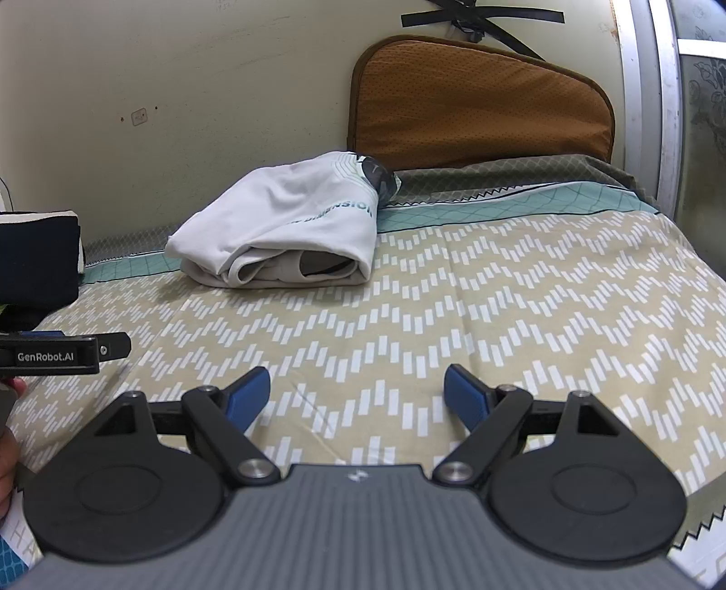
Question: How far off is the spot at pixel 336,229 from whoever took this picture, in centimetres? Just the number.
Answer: 23.3

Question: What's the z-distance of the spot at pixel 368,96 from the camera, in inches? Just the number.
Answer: 14.4

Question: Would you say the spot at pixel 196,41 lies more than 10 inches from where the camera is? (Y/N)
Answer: Y.

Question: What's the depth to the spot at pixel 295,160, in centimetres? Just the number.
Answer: 43.3

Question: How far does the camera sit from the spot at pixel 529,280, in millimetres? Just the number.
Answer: 210

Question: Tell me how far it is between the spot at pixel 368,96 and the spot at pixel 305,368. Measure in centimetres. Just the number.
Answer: 34.1

